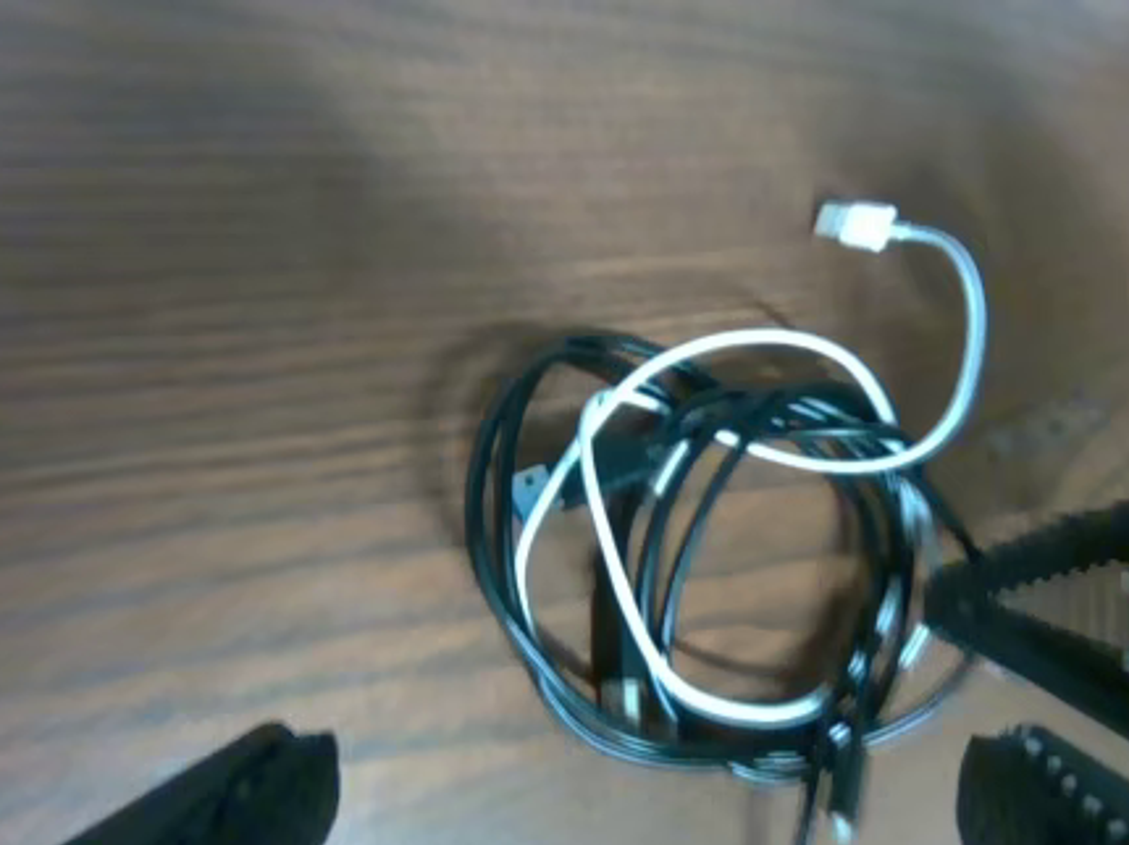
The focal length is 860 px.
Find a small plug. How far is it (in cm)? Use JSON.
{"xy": [854, 221], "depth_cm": 30.0}
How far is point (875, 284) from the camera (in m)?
0.315
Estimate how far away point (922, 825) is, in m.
0.289
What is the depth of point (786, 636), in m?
0.271
